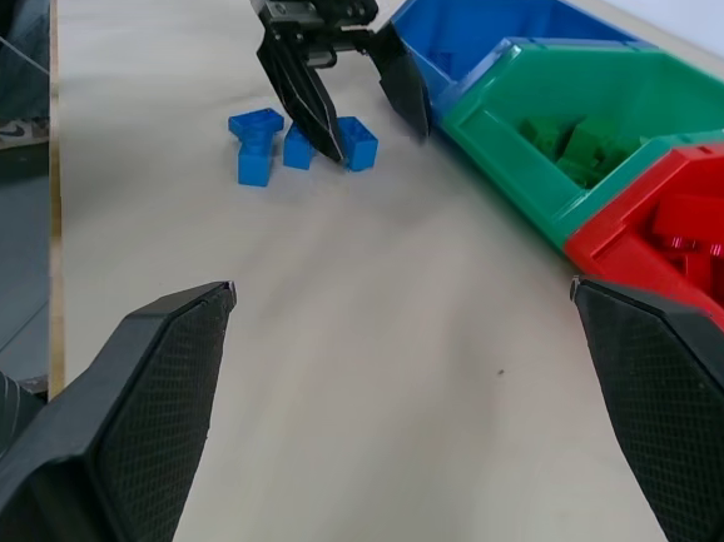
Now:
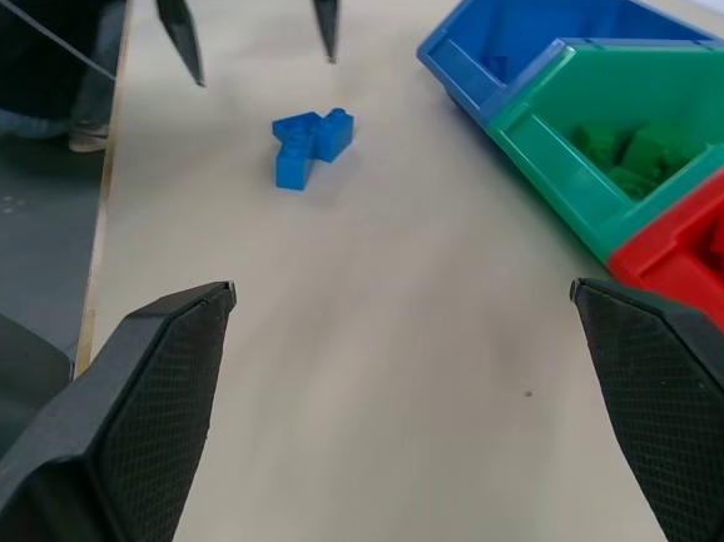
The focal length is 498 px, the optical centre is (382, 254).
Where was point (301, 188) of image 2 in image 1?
[264, 184]
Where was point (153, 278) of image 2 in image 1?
[121, 281]
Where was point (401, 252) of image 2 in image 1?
[369, 245]
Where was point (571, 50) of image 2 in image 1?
[518, 49]
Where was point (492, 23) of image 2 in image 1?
[438, 20]
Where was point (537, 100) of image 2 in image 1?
[489, 96]
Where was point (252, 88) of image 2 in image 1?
[200, 83]
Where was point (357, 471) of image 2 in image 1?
[353, 457]
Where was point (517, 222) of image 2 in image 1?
[475, 212]
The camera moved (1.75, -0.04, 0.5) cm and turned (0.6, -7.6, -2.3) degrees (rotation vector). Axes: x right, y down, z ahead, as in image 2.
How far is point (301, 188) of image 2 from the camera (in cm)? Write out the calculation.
Match in image 1: (264, 184)
Lens distortion: small
With the camera's turn undone = (264, 184) rotated by (-0.6, 7.6, 2.3) degrees = (335, 188)
Disparity in x = 335 - 301 = 34 px
Pixels from centre = 335 - 382 = -47 px
Depth = (focal length × move right - pixels from centre × move ahead) / disparity = (498 × 1.75 - (-47) × 0.5) / 34 = (871.5 - (-23.5)) / 34 = 895 / 34 = 26.3 cm
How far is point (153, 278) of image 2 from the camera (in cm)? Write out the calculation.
Match in image 1: (121, 281)
Lens distortion: small
With the camera's turn undone = (121, 281) rotated by (-0.6, 7.6, 2.3) degrees = (199, 276)
Disparity in x = 199 - 153 = 46 px
Pixels from centre = 199 - 382 = -183 px
Depth = (focal length × move right - pixels from centre × move ahead) / disparity = (498 × 1.75 - (-183) × 0.5) / 46 = (871.5 - (-91.5)) / 46 = 963 / 46 = 20.9 cm
